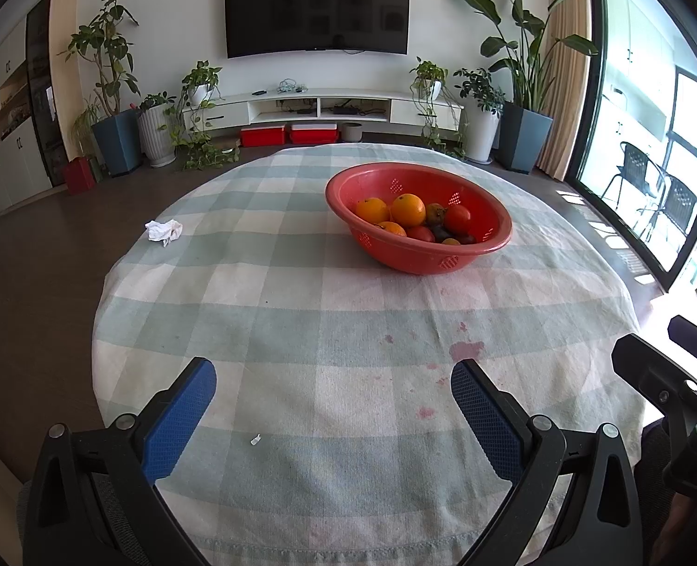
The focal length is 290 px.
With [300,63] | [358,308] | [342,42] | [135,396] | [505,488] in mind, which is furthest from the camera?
[300,63]

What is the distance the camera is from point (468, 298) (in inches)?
10.17

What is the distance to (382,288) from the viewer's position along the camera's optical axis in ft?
0.858

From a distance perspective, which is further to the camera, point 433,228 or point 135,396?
point 433,228

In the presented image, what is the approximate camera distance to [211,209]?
34.8cm

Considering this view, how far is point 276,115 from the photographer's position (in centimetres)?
185.2

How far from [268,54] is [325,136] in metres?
0.833

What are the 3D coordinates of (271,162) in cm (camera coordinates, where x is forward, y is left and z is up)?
(47.9, 14.0, 22.1)

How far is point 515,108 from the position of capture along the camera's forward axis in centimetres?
157.9

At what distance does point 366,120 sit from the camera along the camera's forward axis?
1815mm

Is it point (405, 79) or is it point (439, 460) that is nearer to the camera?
point (439, 460)

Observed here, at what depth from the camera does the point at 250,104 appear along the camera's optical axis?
64.51 inches

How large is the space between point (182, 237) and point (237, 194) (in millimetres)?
113

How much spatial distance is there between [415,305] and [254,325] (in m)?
0.139

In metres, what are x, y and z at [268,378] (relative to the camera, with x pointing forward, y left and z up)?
(0.190, 0.056, -0.068)

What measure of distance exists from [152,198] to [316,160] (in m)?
1.515

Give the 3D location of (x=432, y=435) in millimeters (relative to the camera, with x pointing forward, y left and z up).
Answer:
(165, -57, -101)

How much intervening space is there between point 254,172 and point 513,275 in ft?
1.379

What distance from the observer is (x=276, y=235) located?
31.2cm

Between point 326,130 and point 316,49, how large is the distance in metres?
0.675

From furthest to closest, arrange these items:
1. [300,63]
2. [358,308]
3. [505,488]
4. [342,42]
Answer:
[300,63] > [342,42] > [358,308] > [505,488]

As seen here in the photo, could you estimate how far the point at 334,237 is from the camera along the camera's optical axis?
12.42 inches
